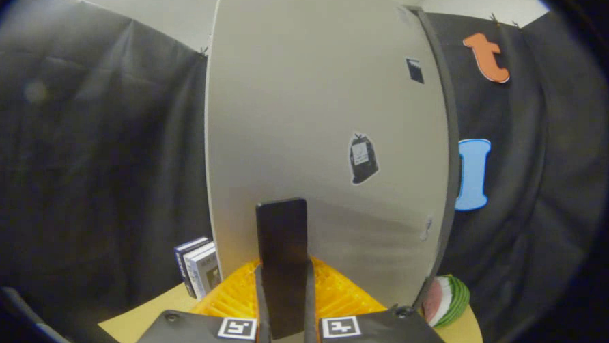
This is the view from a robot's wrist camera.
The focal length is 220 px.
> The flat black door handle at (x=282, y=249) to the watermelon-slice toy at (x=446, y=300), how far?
69.0 cm
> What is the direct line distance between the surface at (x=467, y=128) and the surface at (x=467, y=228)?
43.8 cm
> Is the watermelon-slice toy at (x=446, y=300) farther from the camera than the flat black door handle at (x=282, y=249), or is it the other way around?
The watermelon-slice toy
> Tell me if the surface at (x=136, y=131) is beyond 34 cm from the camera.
Yep
